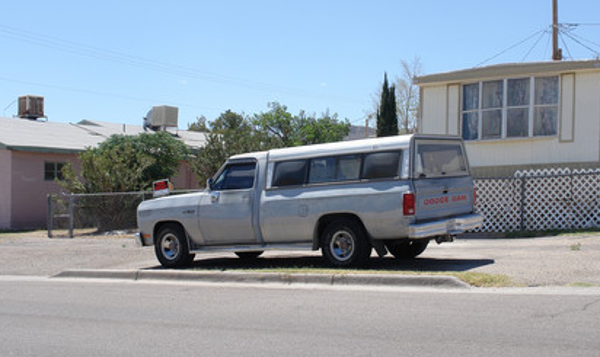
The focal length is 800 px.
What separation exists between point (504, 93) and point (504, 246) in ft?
19.2

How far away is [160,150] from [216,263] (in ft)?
40.4

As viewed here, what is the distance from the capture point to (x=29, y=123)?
108ft

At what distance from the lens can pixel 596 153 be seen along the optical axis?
60.8ft

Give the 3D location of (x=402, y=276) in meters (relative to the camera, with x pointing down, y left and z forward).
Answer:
(1.33, -1.40, 10.91)

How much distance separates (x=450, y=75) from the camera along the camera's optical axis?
20180 mm

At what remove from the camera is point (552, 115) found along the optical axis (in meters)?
19.1

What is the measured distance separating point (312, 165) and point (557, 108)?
28.9ft

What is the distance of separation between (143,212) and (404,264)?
15.7 ft

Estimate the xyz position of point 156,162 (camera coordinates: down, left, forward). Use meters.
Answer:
(-0.52, 4.66, 25.83)

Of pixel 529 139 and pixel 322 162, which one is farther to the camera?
pixel 529 139

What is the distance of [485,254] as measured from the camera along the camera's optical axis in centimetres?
1372

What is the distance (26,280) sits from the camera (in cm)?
1432

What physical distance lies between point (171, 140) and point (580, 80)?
44.4 feet

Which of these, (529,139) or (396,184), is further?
(529,139)

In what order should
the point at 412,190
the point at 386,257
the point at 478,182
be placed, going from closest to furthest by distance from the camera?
the point at 412,190
the point at 386,257
the point at 478,182

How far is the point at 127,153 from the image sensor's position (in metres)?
24.1

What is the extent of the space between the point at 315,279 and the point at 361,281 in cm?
74

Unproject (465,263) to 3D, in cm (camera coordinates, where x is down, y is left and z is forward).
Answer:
(133, -261, 1266)

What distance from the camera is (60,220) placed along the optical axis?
26989mm

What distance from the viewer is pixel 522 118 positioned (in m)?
19.4

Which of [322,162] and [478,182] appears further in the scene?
[478,182]

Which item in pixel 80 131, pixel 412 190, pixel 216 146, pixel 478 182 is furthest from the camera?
pixel 80 131
